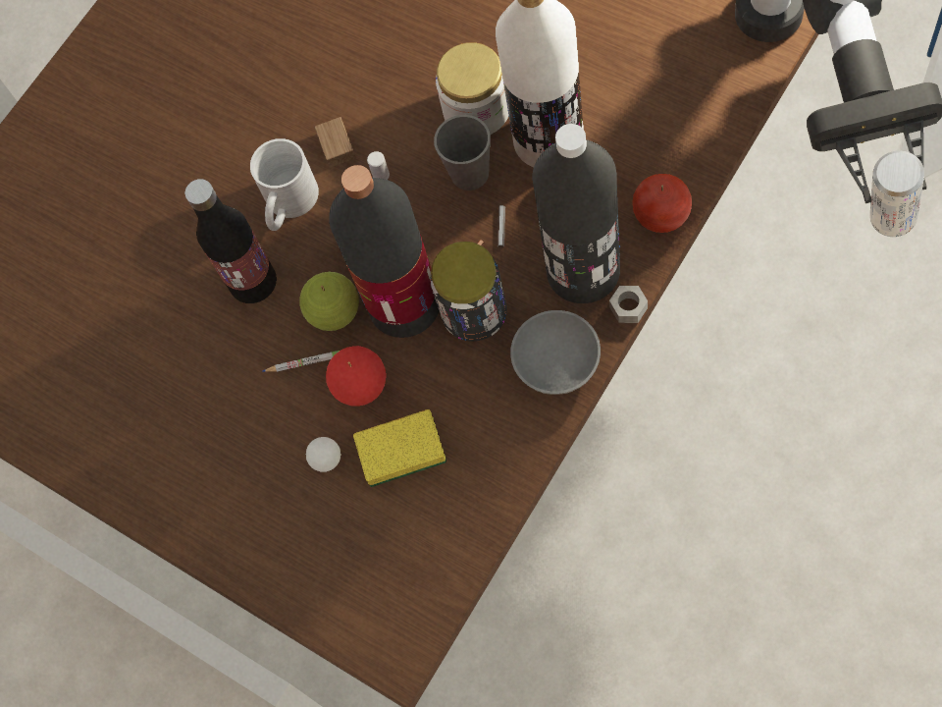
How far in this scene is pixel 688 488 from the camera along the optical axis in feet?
8.36

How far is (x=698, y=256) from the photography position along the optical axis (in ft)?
8.90

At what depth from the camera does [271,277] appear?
1.74 metres

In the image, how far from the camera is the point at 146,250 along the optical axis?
1799 mm

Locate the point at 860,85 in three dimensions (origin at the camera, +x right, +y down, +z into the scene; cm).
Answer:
(43.6, -30.0, 161.5)

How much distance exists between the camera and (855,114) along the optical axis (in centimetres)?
160.7

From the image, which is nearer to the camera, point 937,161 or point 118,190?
point 118,190

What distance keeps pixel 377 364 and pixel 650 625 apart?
3.347ft

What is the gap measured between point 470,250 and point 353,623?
1.419ft

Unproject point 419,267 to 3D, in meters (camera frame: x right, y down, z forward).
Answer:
(-0.057, -0.095, 1.592)

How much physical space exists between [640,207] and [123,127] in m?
0.69

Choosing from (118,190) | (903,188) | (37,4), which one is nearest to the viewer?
(903,188)

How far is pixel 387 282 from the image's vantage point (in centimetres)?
157.2

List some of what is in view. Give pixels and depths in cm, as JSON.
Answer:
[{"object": "mug", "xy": [282, 171], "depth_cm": 181.0}, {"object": "bottle", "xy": [578, 216], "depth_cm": 150.0}]

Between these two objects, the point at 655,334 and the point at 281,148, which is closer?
the point at 281,148

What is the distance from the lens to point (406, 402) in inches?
66.32

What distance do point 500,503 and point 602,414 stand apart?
101.4 cm

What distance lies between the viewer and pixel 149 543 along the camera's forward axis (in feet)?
5.43
